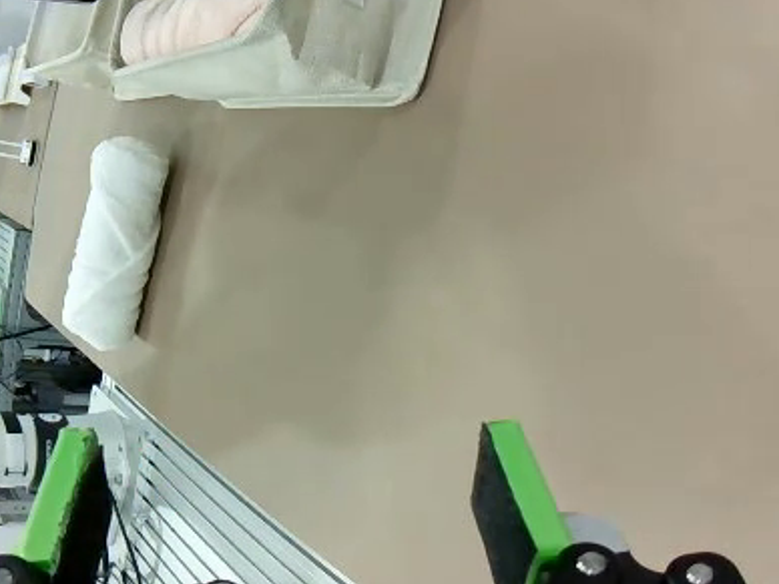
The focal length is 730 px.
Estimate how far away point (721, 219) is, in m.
0.285
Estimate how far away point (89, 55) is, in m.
0.631
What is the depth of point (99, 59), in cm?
62.9
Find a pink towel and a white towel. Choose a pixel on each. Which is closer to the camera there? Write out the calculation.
Pink towel: at (167, 25), depth ≈ 52.2 cm
White towel: at (119, 235), depth ≈ 70.7 cm
Compare the depths: 52.2 < 70.7
Closer to the camera: pink towel
